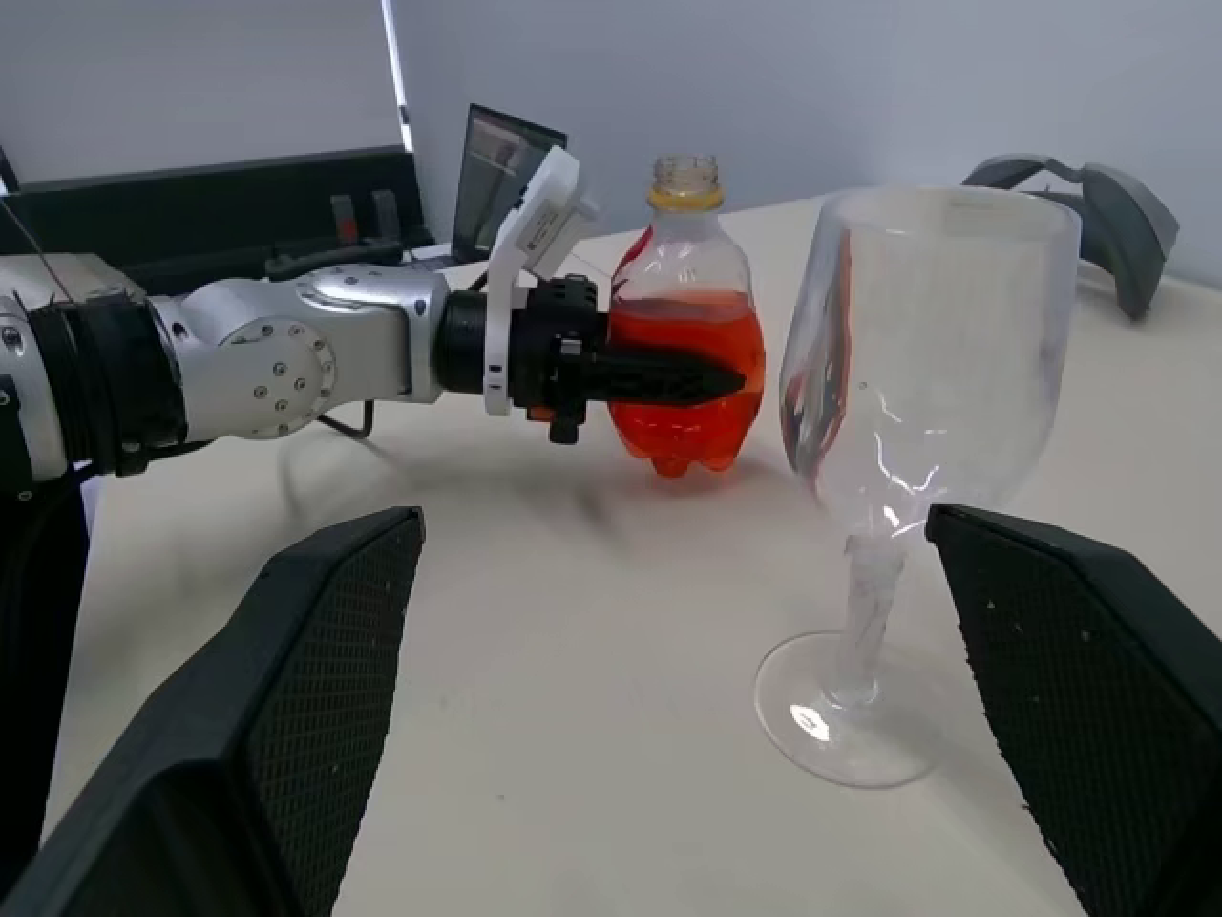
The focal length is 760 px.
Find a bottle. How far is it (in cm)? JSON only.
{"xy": [680, 285], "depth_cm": 32.1}
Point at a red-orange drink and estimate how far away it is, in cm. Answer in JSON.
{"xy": [711, 323], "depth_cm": 32.6}
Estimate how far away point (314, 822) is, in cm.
6.7
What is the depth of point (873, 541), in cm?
20.0
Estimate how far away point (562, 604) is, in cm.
31.4
